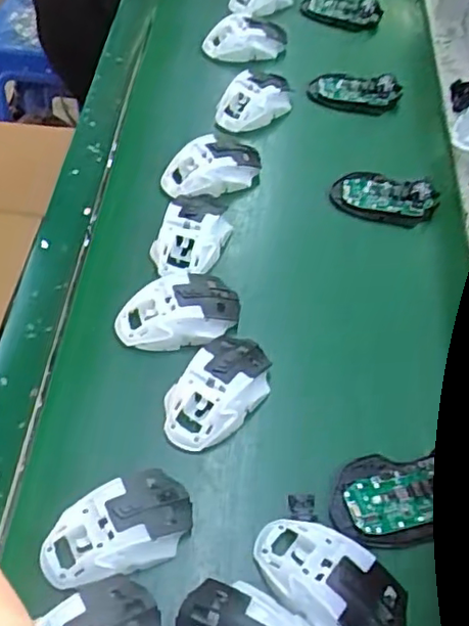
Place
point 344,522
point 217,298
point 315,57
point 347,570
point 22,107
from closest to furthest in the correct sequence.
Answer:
1. point 347,570
2. point 344,522
3. point 217,298
4. point 315,57
5. point 22,107

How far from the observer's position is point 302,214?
0.704 m

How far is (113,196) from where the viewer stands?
70.2cm

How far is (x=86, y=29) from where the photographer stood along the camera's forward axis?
4.246 ft

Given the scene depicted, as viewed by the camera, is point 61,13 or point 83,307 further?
point 61,13

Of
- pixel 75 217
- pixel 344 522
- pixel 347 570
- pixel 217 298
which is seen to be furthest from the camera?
pixel 75 217

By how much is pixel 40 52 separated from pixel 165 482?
108.3 cm

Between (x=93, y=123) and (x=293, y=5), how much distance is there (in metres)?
0.376

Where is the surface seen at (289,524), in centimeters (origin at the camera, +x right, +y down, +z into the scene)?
(4.2, 16.0, 47.8)

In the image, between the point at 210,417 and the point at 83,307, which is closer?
the point at 210,417

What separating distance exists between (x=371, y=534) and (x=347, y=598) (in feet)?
0.213

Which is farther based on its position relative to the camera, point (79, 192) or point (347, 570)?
point (79, 192)

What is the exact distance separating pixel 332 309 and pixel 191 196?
0.192 meters

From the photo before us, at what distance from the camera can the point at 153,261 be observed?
641 millimetres

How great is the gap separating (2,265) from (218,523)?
843mm

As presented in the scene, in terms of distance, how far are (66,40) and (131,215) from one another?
0.833 meters

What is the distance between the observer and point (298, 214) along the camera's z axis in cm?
70.2

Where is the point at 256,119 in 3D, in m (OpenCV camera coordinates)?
(0.026, -0.229, 0.764)

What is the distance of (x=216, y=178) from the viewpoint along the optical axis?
0.686 meters

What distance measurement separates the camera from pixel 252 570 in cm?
46.6

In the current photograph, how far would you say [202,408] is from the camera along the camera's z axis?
20.85 inches

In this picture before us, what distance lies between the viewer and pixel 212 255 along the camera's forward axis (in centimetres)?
63.4

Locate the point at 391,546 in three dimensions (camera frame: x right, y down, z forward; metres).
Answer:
(0.121, 0.180, 0.488)
